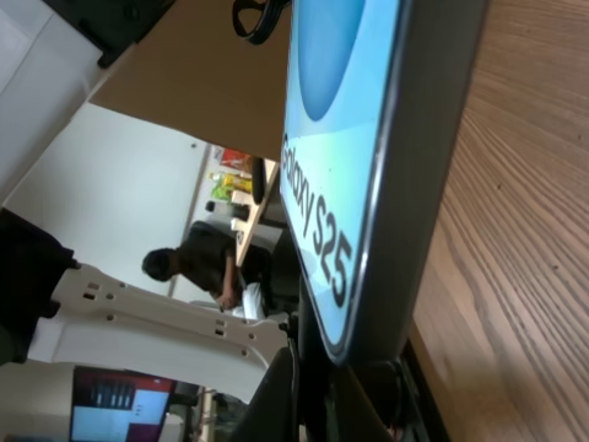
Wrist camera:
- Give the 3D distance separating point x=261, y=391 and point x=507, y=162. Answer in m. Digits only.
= 0.379
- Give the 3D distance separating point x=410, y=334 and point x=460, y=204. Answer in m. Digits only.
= 0.163
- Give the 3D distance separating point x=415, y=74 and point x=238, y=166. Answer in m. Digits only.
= 2.525
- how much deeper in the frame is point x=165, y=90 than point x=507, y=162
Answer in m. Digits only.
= 0.358
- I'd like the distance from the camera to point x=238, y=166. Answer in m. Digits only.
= 2.513
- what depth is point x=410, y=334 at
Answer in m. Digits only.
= 0.464
